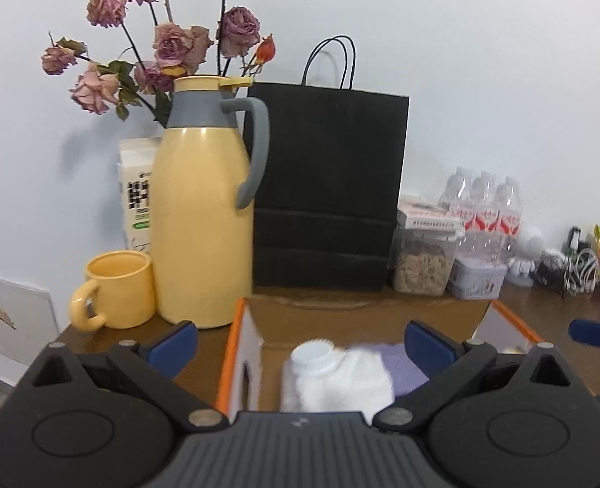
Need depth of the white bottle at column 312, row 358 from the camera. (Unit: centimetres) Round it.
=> Its depth is about 27 centimetres.
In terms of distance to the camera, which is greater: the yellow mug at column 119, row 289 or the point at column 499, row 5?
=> The point at column 499, row 5 sits farther back.
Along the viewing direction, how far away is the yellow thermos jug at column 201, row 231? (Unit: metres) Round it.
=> About 0.37 metres from the camera.
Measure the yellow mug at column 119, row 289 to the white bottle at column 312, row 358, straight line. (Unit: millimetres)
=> roughly 258 millimetres
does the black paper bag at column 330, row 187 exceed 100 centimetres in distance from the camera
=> No.
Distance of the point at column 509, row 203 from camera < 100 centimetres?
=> Yes.
